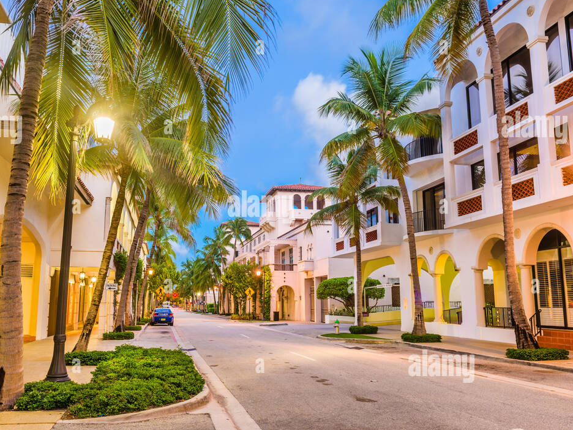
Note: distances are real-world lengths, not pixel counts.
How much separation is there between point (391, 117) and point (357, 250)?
771 cm

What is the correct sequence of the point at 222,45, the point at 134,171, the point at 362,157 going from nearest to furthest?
the point at 222,45
the point at 134,171
the point at 362,157

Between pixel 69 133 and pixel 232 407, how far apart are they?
6134 millimetres

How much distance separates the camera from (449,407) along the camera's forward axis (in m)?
7.85

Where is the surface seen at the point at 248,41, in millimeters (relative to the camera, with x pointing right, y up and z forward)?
(-516, 2322, 6311)

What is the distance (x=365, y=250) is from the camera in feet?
98.7

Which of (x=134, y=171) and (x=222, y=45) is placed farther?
(x=134, y=171)

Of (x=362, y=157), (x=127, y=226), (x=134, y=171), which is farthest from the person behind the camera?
(x=127, y=226)

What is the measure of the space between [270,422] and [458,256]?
1836 cm

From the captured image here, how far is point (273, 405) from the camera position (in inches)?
314

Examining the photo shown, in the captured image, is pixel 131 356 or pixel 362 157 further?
pixel 362 157

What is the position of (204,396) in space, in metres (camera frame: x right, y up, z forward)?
(-1.45, -3.20, 7.97)

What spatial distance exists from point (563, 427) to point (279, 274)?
1712 inches

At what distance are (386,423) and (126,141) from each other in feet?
31.3

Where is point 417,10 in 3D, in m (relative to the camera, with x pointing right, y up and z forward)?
(4.87, 7.63, 17.99)

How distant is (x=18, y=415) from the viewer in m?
6.24

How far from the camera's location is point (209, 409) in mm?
7401

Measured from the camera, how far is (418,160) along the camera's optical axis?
2435cm

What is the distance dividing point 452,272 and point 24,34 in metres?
30.6

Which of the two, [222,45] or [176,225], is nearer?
[222,45]

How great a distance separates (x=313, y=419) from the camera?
22.5 ft

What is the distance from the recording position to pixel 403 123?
21318 mm

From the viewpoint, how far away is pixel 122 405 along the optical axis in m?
6.68
